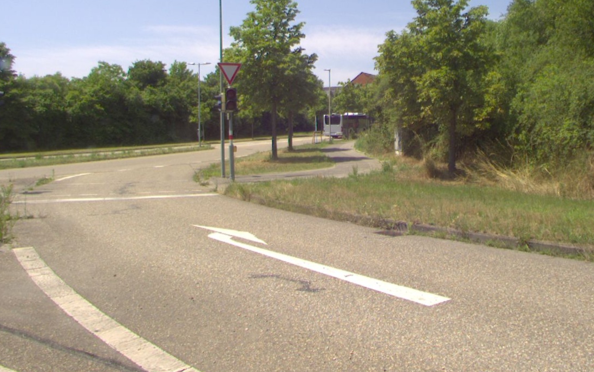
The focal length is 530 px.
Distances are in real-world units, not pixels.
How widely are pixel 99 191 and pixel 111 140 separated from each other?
52936mm

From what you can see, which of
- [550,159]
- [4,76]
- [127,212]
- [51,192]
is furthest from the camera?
[4,76]

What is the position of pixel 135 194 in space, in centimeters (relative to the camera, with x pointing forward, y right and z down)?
(1532, -450, 21)

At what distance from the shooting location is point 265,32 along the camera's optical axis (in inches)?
1047

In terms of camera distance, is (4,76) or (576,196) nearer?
(576,196)

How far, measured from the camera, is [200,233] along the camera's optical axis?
883cm

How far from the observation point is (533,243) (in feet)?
23.4

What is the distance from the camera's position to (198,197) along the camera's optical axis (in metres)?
14.5

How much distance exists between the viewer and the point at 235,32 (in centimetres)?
2697

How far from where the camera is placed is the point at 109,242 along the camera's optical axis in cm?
798

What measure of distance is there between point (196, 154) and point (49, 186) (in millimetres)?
20641

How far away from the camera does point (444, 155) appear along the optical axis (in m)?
20.7

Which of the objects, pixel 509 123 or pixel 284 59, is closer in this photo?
pixel 509 123

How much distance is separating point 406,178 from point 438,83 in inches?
128

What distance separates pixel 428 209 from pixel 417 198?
1.55 m

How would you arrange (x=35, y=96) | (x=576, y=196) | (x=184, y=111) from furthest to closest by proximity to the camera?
(x=184, y=111) → (x=35, y=96) → (x=576, y=196)

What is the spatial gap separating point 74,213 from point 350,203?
565cm

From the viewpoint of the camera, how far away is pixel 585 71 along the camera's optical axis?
14.3 meters

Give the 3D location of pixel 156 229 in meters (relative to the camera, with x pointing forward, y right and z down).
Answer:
(9.26, -2.37, 0.69)

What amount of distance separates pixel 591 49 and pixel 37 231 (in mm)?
15567

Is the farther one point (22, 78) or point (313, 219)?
point (22, 78)

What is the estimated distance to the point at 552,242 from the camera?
700 cm

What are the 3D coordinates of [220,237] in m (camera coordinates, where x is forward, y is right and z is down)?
(8.44, -1.18, 0.75)
